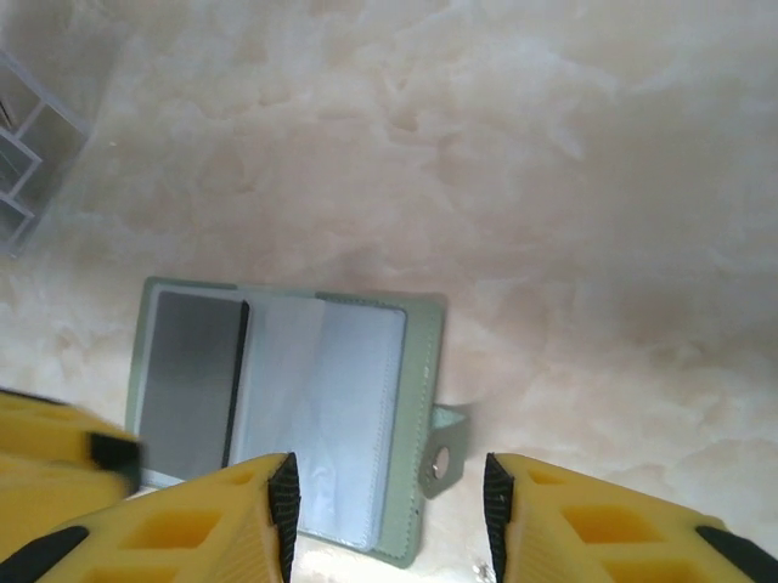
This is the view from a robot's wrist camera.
Q: How much reach is still needed along the approach axis to get level with the card holder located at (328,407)?
A: ~9.2 cm.
Q: Test item: indicate whether the card holder is located left or right of the gripper.
A: Left.
Q: I need to center on the dark grey rectangle. Shift left or right?
A: Left.
